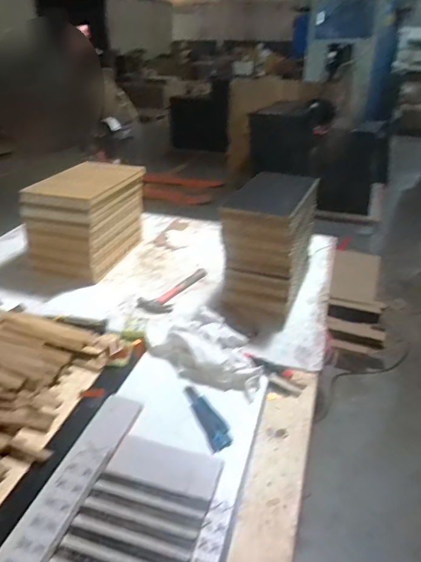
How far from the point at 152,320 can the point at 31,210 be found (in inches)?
19.22

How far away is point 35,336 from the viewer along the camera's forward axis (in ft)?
3.286

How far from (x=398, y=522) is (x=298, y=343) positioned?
100.0 cm

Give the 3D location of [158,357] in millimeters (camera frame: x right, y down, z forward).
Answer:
(-121, 177, 977)

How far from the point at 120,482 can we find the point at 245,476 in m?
0.215

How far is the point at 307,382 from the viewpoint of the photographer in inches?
37.75

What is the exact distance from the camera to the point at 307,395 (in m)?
0.940

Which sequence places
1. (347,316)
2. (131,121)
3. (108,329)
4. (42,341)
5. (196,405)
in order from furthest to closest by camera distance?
(347,316)
(131,121)
(108,329)
(42,341)
(196,405)

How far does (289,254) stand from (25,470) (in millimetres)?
742

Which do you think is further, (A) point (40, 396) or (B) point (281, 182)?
(B) point (281, 182)

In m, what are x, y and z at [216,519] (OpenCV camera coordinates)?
(0.009, 0.374, 0.665)

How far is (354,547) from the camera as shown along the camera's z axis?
146.9 centimetres

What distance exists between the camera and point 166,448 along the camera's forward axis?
747 mm

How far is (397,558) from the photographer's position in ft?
4.684

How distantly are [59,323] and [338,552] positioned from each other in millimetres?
1234

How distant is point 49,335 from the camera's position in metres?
1.005

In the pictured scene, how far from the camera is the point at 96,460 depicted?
71.9cm

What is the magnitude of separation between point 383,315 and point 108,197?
184.7cm

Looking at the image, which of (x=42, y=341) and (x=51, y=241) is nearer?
(x=42, y=341)

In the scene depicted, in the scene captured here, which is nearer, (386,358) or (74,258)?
(74,258)

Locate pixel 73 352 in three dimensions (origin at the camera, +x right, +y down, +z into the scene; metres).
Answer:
(-0.310, 0.163, 0.963)

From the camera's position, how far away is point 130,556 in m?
0.599

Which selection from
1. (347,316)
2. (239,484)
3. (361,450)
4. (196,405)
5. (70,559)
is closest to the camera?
(70,559)
